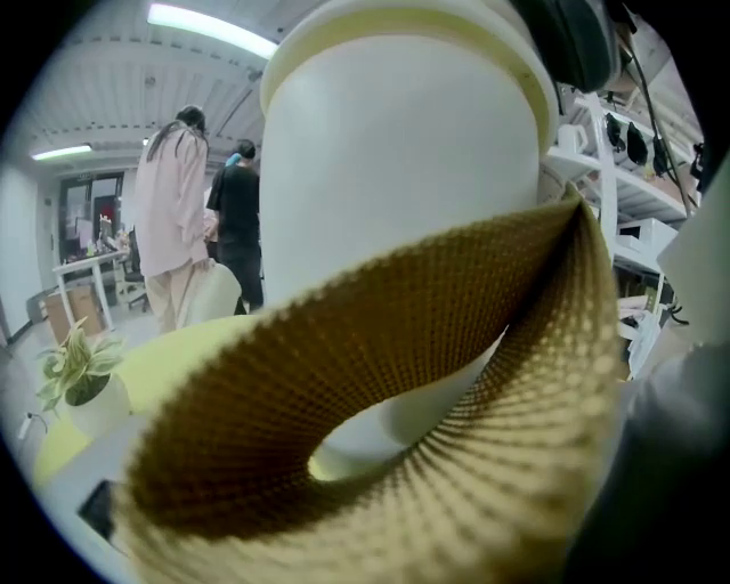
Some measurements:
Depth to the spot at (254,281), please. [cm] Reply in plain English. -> The scene depth at the spot at (254,281) is 124.3 centimetres.
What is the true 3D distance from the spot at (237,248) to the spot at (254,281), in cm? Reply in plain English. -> The direct distance between the spot at (237,248) and the spot at (254,281) works out to 29.9 centimetres.
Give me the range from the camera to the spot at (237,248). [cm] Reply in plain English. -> Seen from the camera, the spot at (237,248) lies at a depth of 106.7 centimetres.
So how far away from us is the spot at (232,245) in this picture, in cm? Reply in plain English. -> The depth of the spot at (232,245) is 103.9 centimetres.
